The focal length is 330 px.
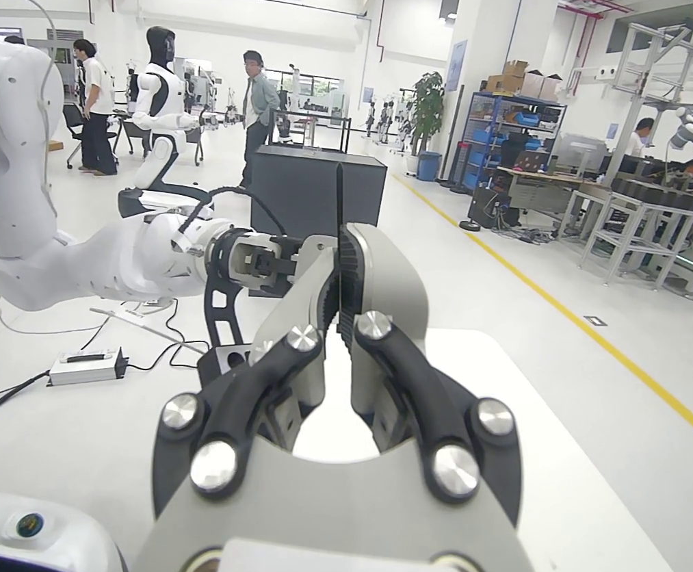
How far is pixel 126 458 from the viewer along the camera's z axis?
1118 mm

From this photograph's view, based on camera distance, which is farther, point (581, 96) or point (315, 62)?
point (315, 62)

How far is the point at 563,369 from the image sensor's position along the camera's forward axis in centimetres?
193.5

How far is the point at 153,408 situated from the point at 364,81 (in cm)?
645.2

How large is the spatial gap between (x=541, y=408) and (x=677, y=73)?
467.0 centimetres

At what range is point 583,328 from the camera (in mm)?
2322

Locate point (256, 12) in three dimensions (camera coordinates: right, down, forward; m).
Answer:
(-1.610, -5.039, 5.289)

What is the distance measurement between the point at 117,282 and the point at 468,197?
5375 millimetres

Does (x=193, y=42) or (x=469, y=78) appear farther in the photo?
(x=193, y=42)

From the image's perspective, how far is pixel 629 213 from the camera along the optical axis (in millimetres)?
2913

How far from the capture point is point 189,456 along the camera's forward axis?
6.7 centimetres

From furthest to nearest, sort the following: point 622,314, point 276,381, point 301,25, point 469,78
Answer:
point 301,25 > point 469,78 > point 622,314 > point 276,381

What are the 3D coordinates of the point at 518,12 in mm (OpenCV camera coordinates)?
(2217, -3436, 3697)

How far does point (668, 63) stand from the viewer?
10.224 feet

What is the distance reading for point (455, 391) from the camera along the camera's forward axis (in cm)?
8.1

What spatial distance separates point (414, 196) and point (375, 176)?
132.35 inches

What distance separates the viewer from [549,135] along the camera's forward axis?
4033mm

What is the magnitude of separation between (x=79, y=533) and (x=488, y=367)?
37.88 inches

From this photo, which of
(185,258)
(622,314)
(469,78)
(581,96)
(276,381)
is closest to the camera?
(276,381)

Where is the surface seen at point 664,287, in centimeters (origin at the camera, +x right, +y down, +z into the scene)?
(297.6, 1.8, 303.6)

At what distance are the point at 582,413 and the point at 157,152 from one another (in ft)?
10.835

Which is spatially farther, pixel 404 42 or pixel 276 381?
pixel 404 42

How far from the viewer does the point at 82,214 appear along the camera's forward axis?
2.756 metres
